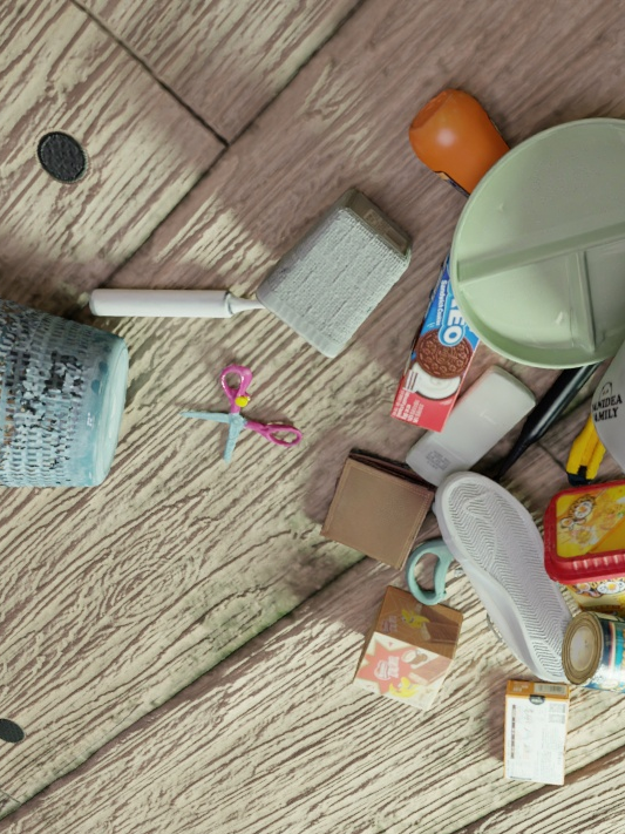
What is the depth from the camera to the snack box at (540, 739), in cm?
130.1
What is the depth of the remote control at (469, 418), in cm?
107.6
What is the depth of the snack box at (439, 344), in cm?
99.5
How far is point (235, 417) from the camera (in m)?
1.11
